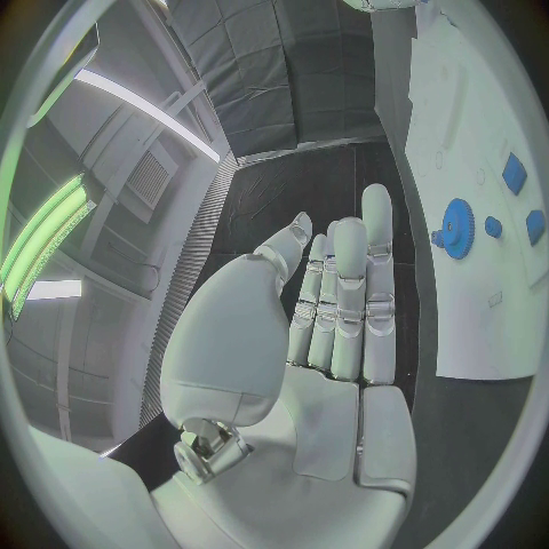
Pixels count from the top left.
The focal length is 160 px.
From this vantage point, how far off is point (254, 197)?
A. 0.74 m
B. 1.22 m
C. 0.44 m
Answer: B.
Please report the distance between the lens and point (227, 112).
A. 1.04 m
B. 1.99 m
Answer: A.
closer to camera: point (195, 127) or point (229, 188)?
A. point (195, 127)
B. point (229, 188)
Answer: B.
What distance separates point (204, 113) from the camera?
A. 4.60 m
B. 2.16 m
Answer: B.
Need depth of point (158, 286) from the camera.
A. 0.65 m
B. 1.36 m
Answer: B.
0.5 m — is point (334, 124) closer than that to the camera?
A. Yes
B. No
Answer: B.
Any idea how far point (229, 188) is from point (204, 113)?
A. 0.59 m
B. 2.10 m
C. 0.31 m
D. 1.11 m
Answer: B.
